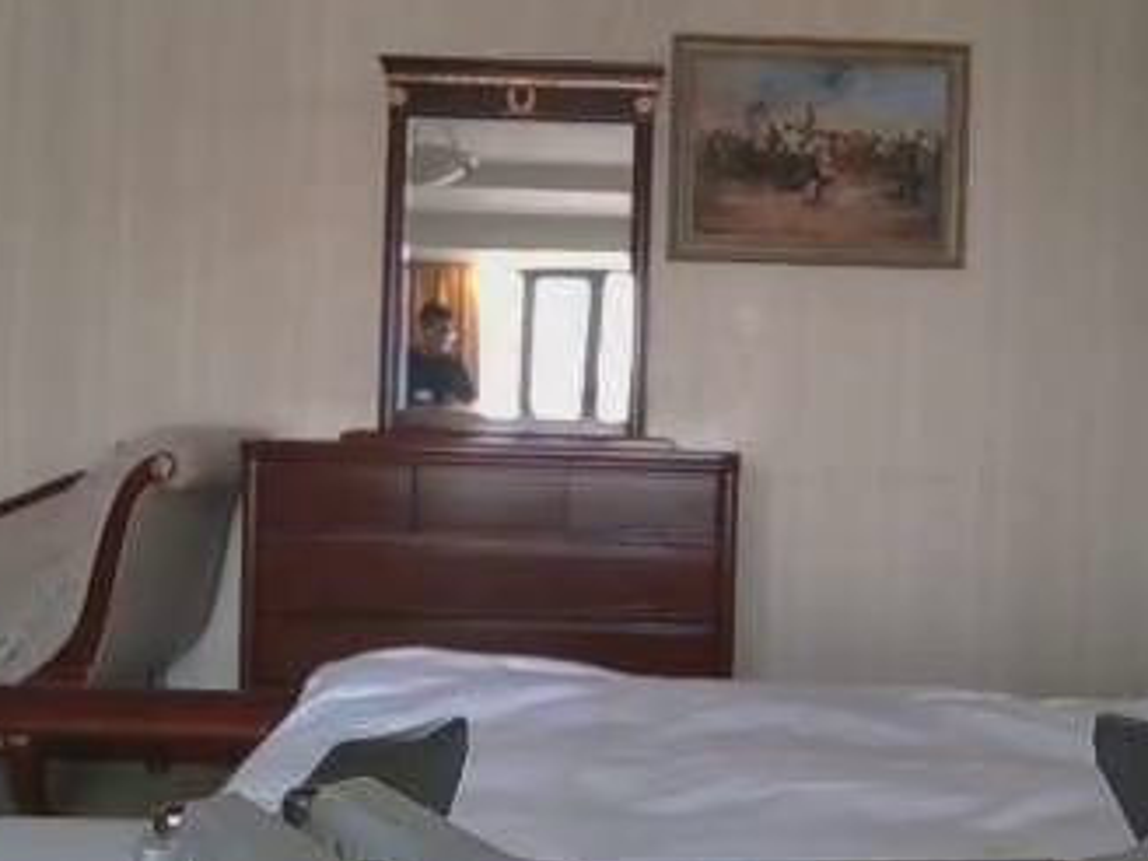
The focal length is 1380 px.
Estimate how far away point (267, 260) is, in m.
3.686
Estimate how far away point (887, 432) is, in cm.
375.5
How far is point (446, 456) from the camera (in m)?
3.233
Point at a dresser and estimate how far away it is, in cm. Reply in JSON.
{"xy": [498, 547], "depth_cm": 323.9}
